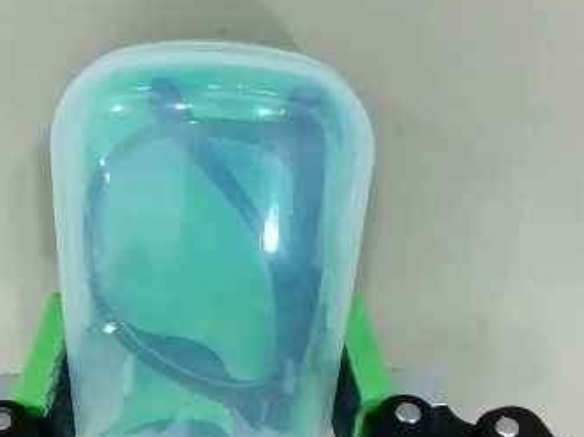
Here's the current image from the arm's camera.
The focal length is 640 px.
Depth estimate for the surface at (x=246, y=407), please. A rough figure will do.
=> ~13 centimeters
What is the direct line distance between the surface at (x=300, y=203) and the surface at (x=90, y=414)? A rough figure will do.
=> ~6 centimeters
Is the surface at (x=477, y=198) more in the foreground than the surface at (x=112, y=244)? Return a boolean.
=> false
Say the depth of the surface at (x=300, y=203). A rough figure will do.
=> ~12 centimeters
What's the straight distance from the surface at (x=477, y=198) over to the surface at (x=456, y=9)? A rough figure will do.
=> ~5 centimeters
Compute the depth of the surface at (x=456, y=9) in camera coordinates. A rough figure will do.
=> ~14 centimeters
